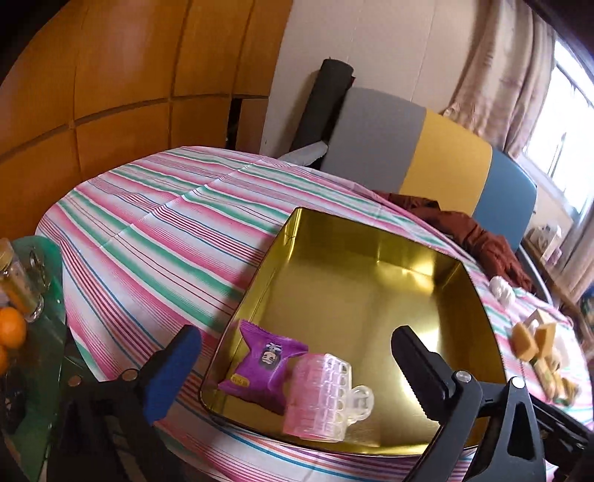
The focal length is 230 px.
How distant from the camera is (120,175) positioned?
15.87 inches

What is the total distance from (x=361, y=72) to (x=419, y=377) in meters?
1.35

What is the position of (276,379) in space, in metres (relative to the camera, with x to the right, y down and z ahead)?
(-0.013, 0.083, 0.142)

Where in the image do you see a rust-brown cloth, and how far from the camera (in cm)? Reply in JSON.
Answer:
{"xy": [479, 237], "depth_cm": 40.3}

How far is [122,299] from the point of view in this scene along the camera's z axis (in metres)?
0.19

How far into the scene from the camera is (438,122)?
0.74 m

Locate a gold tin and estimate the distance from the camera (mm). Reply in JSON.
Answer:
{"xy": [371, 297], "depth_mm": 271}

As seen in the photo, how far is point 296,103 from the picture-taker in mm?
1127

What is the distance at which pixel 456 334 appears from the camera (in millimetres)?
239

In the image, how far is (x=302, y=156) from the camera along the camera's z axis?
2.418 ft

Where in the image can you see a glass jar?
[15, 282]

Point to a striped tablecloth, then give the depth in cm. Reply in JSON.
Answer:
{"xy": [156, 230], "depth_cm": 28.5}

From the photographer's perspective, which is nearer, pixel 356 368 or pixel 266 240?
pixel 356 368

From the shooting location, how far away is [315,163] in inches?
39.73

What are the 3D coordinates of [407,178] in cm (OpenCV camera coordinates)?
(49.2, -35.7, 87.6)

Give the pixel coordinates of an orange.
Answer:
(11, 330)

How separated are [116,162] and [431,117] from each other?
4.094 feet

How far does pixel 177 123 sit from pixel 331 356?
35.80 inches

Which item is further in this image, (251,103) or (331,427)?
(251,103)

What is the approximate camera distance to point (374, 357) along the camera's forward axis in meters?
0.21

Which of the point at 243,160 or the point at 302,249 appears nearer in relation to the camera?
the point at 302,249

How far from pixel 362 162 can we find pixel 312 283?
85.0cm

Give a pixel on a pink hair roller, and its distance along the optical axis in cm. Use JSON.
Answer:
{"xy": [319, 399], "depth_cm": 13.2}
